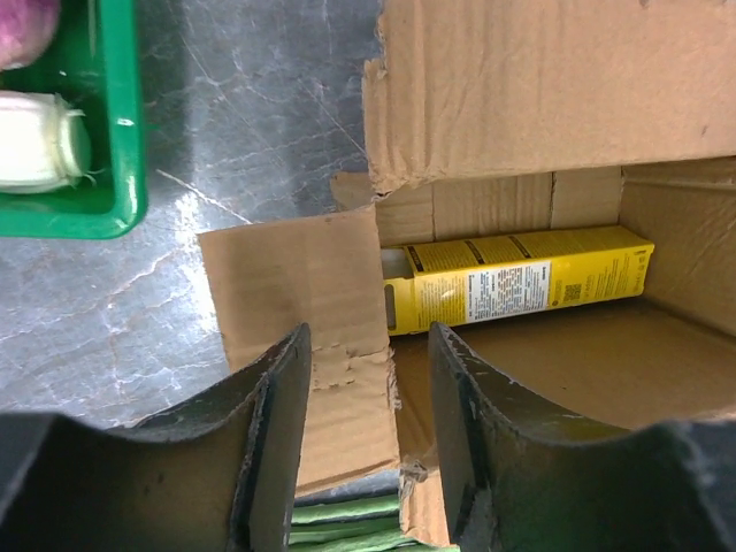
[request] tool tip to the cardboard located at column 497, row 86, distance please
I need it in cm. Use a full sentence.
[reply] The cardboard located at column 497, row 86 is located 8.9 cm from the end effector's fingertips.
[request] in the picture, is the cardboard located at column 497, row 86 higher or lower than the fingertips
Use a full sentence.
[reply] The cardboard located at column 497, row 86 is higher in the picture.
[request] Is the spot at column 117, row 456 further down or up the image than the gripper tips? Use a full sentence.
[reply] The spot at column 117, row 456 is further down in the image.
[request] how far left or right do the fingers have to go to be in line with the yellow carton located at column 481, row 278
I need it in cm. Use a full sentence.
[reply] For the fingers to line up with the yellow carton located at column 481, row 278, the hand should shift 6.6 cm to the right.
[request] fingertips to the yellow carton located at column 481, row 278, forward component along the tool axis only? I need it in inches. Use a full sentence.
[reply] For the fingertips to be even with the yellow carton located at column 481, row 278, the arm must advance 3.6 in.
